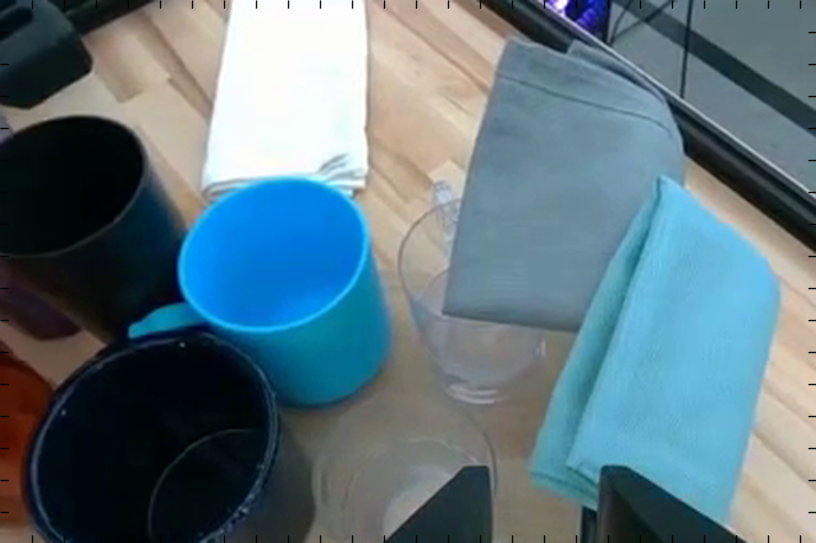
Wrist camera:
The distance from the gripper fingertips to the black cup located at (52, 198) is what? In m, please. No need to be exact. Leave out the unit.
0.31

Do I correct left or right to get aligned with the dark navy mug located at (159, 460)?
left

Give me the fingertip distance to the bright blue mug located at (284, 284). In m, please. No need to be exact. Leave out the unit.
0.30

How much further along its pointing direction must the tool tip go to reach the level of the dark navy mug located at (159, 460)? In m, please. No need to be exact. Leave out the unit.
0.22

